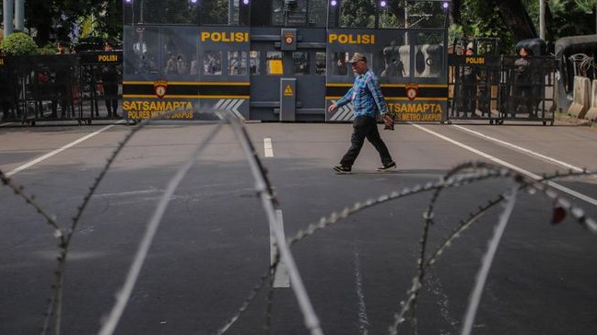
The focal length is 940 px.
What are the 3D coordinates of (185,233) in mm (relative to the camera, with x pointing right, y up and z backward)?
(-1085, -633, -9016)

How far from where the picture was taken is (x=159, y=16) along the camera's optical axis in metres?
23.8

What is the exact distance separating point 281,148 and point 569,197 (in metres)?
6.53

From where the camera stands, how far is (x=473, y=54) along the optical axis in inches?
1046

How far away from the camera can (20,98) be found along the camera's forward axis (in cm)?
2386

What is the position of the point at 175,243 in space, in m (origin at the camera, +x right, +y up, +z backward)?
(-1.12, -0.69, -8.56)

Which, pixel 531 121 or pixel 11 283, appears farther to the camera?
pixel 531 121

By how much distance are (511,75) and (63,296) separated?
2101 cm

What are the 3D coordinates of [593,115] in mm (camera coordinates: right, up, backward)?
(8194, 1445, -26136)

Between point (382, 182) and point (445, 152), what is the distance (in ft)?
15.7

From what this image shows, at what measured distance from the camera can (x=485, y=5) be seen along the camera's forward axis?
37.9 metres

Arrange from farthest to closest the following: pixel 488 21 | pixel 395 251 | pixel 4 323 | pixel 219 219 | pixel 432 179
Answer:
pixel 488 21 → pixel 432 179 → pixel 219 219 → pixel 395 251 → pixel 4 323

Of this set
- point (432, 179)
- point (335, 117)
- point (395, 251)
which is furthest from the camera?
point (335, 117)

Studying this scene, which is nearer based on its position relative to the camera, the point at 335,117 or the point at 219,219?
the point at 219,219

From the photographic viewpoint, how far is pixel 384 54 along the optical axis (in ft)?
81.1

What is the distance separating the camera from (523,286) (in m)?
7.09

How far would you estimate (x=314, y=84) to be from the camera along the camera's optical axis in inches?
961

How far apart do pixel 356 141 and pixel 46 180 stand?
437cm

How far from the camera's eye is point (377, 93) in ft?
43.6

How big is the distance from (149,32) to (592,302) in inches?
732

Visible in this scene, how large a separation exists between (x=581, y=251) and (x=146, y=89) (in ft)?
55.6

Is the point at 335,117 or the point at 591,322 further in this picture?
the point at 335,117

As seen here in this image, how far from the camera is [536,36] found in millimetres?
35763
